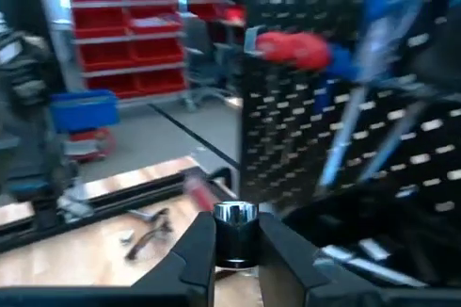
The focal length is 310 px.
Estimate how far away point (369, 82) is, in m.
0.205
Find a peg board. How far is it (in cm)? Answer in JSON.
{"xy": [447, 161], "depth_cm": 19.9}
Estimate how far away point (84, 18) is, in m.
3.130
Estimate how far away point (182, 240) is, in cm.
8.1
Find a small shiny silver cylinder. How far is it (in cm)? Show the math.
Location: (234, 213)
Endpoints: (235, 201), (238, 269)
Apparent span = √((238 - 235)² + (269 - 201)²) = 68 px
True span ≈ 2.1 cm
Depth = focal length · true span / apparent span = 310 · 2.1 / 68 = 9.6 cm
